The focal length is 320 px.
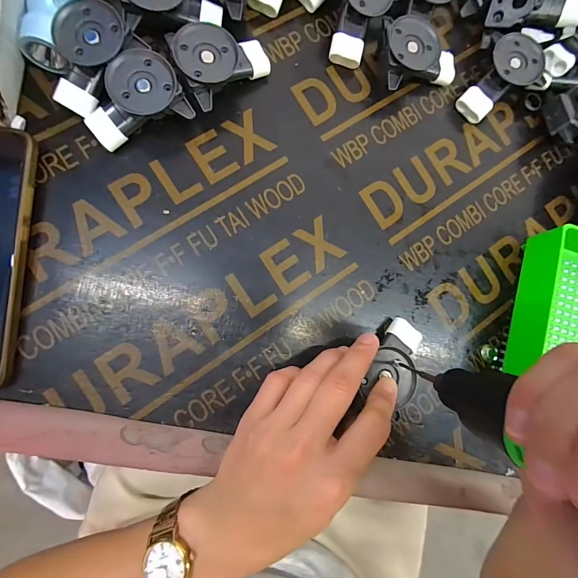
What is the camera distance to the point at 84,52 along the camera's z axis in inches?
7.99

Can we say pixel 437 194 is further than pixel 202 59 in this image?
Yes

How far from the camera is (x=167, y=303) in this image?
0.727 feet

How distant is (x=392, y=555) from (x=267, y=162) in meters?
0.499

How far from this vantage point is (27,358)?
0.206 metres

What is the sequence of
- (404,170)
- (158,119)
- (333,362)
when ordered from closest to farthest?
(333,362) → (158,119) → (404,170)

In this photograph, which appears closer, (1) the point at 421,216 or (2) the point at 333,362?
(2) the point at 333,362

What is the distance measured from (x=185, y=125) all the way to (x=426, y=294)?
0.225 metres

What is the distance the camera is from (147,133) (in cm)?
23.0

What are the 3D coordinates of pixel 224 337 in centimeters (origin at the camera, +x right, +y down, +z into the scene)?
(-4.6, 3.5, 22.7)

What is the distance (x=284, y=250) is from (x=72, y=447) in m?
0.186

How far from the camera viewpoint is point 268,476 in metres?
0.168

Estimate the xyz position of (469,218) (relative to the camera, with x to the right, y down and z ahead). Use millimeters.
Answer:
(151, -59, 265)

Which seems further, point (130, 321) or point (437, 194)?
point (437, 194)

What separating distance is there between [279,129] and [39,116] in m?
0.168

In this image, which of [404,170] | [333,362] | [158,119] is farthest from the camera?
[404,170]

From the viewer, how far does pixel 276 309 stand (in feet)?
0.768

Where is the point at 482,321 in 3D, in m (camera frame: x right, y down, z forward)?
(0.159, 0.027, 0.259)

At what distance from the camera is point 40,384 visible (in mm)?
206

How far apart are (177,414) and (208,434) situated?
0.98 inches

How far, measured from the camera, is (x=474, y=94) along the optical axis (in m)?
0.260

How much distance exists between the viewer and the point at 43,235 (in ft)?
0.703

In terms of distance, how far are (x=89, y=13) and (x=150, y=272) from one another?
0.169 metres
